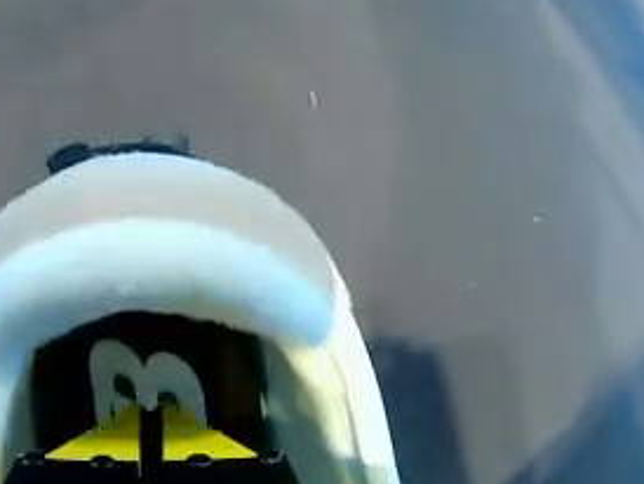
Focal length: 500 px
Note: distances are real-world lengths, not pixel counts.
distance from the point at x=367, y=271 to the point at x=1, y=38 is roughly 6.5 inches
Depth-wise, of the point at x=304, y=125 and the point at x=506, y=109, the nearer is the point at x=304, y=125.
The photo places the point at x=367, y=271 at a depth of 7.3 inches.
The photo places the point at x=1, y=38 at a depth of 5.8 inches.
The z-distance from the camera to the point at x=358, y=306 is 7.2 inches.
Going straight from the point at x=320, y=81 to the point at x=304, y=125 covers 0.8 inches.
A straight line from the point at x=358, y=306 to the point at x=506, y=109 would be 4.8 inches long.
Relative to the camera, the point at x=320, y=81 sits at a depth of 7.5 inches.
